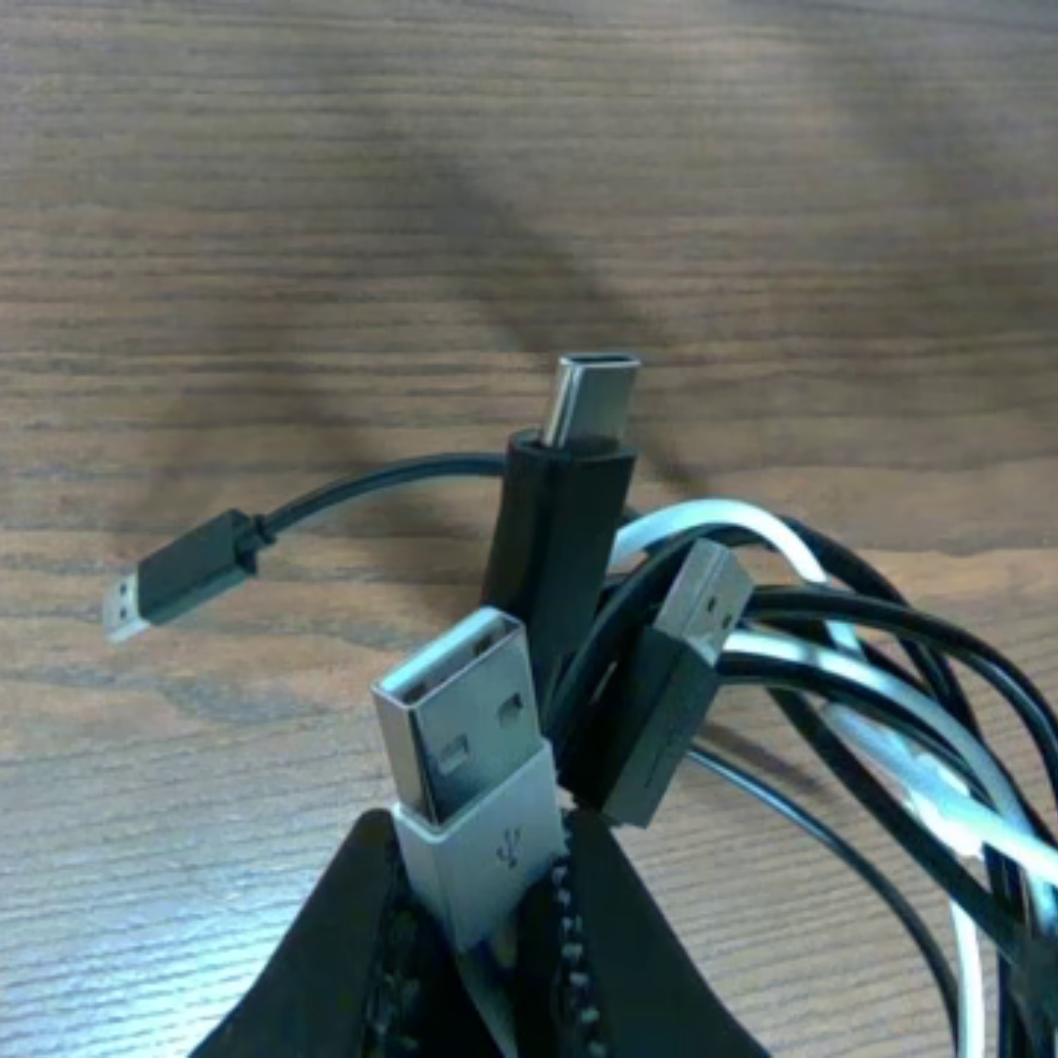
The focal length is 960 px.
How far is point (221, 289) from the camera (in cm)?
24.5
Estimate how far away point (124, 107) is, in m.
0.246
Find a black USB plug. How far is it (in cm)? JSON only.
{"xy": [645, 715], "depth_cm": 10.4}
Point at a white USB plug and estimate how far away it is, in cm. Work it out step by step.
Position in the image: (456, 703)
Endpoints: (443, 635), (500, 923)
Size in the image = √((500 − 443)² + (923 − 635)²) = 294 px
Real size ≈ 2.5 cm
Distance from the camera = focal length × real size / size in the image = 960 × 2.5 / 294 = 8.2 cm
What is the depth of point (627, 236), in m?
0.274
